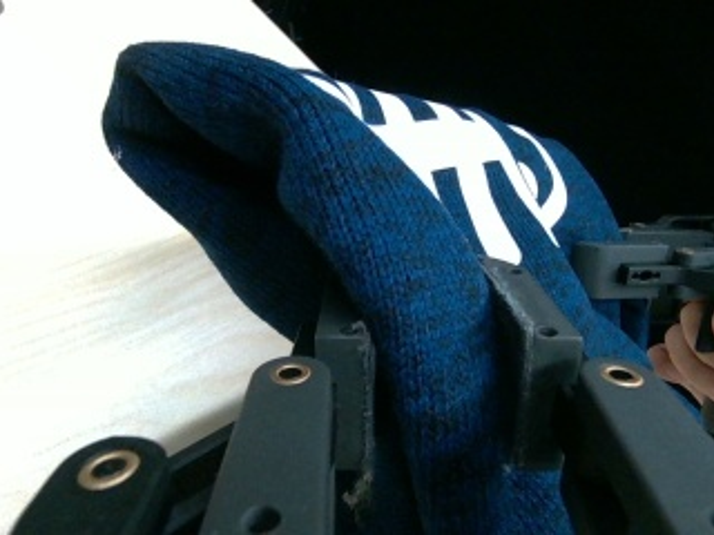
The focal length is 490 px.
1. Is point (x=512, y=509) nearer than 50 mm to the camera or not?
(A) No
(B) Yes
A
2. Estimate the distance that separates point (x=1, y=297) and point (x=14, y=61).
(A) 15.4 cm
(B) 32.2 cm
A
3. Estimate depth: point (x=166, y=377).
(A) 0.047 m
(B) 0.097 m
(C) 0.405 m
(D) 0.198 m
D
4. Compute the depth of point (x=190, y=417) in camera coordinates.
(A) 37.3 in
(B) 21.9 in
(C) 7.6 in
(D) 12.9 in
C
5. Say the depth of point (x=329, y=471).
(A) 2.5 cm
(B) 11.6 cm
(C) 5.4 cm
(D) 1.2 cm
C
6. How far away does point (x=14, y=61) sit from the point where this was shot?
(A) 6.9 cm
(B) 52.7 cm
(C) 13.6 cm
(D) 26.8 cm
D
